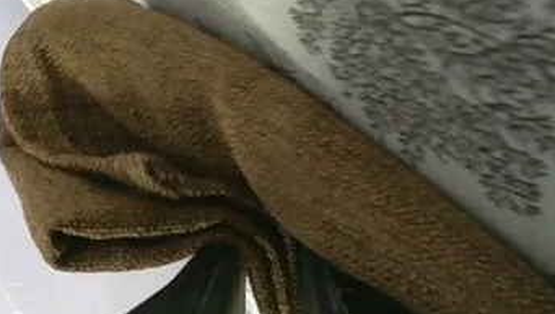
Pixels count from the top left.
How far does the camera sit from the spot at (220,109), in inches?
4.9 inches
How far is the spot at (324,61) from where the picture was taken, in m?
0.107 meters
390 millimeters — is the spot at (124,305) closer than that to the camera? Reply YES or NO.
NO
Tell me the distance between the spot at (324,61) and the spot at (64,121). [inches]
2.6 inches
